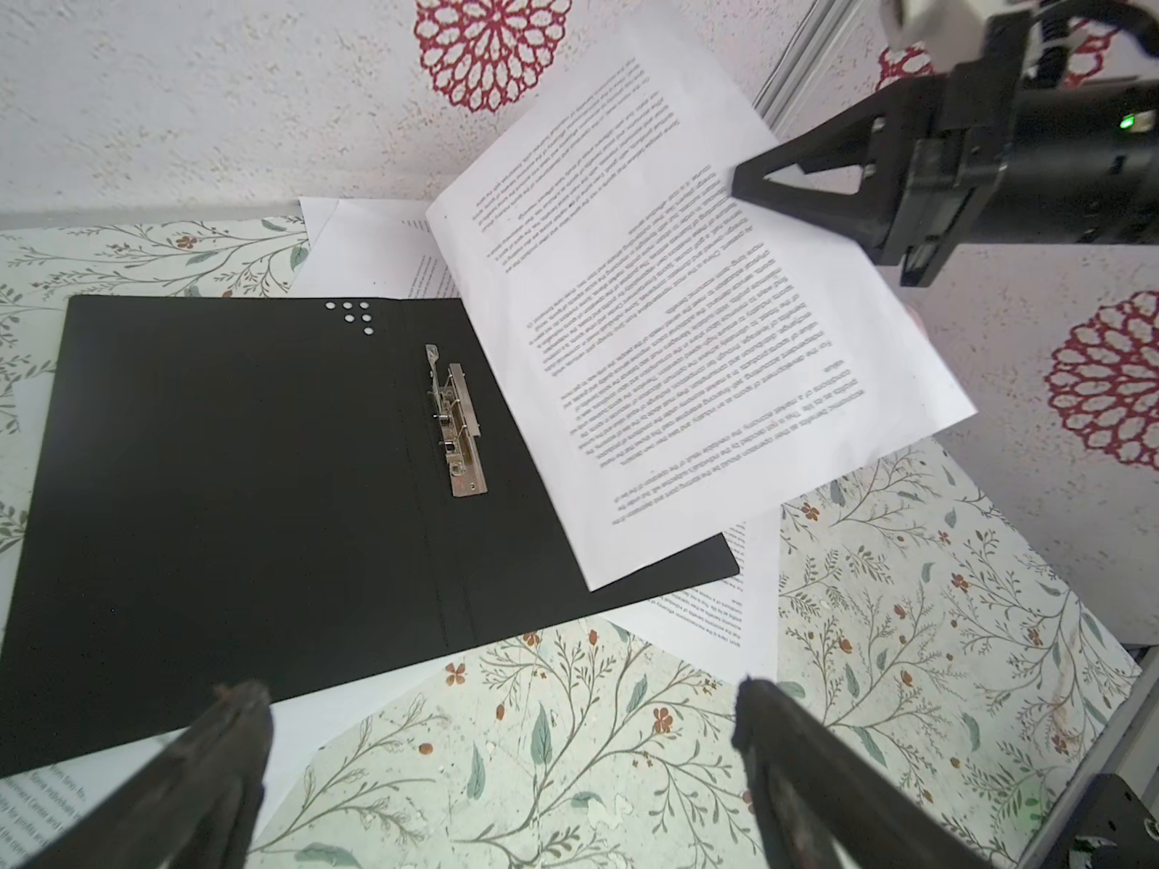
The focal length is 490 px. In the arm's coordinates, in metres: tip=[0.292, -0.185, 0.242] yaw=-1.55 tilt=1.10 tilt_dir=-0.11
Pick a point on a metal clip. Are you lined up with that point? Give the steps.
Metal clip: pixel (453, 415)
Where the gripper would land if lowered straight down: (407, 772)
Offset right in the picture ≈ 0.012 m
Offset up in the picture ≈ 0.239 m
Picture right, in the arm's axes = (cos(yaw), sin(yaw)) = (cos(-1.55), sin(-1.55)) = (0.021, -1.000)
Picture up, in the arm's axes = (-sin(yaw), cos(yaw)) = (1.000, 0.021)
Move = offset right × picture right + offset up × picture up = 0.012 × (0.021, -1.000) + 0.239 × (1.000, 0.021) = (0.239, -0.007) m
Goal = tip + move = (0.292, -0.185) + (0.239, -0.007) = (0.531, -0.192) m
Distance to move = √(0.239² + (-0.007)²) = 0.239 m
Lined up (within 0.02 m)? 0.239 ≥ 0.02, so no
